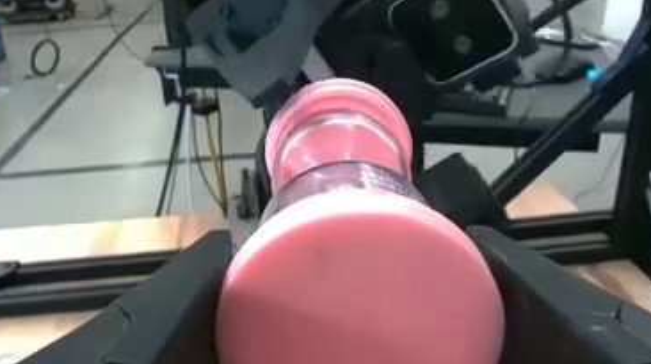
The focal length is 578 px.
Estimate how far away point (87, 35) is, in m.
5.037
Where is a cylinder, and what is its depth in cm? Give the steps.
Pixel: (357, 291)
Opposite edges: (217, 344), (445, 217)
Size in the image = √((445 - 217)² + (344 - 217)²) = 261 px
True size ≈ 3.8 cm
Depth = focal length · true size / size in the image = 578 · 3.8 / 261 = 8.4 cm
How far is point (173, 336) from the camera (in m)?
0.066
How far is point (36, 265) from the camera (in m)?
0.644
